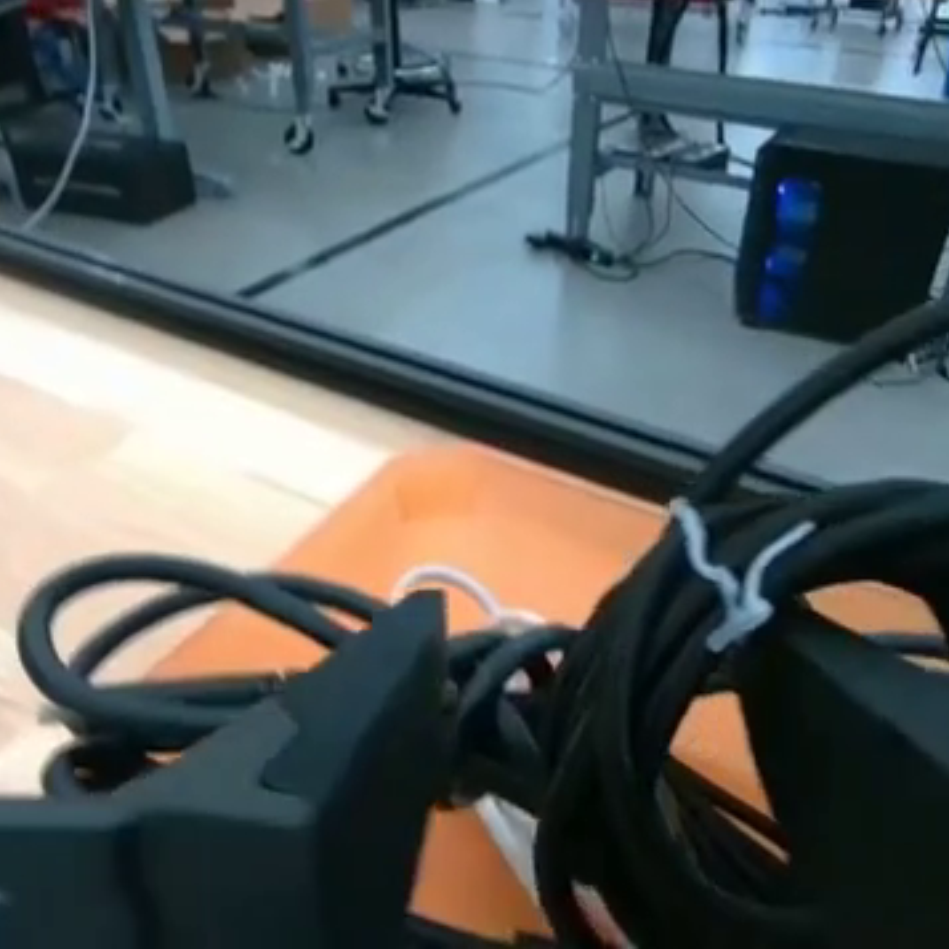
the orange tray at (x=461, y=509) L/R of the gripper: Left.
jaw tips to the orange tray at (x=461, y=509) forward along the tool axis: 11.2 cm.
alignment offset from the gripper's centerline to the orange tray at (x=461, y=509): 2.2 cm to the left, 3.1 cm down.
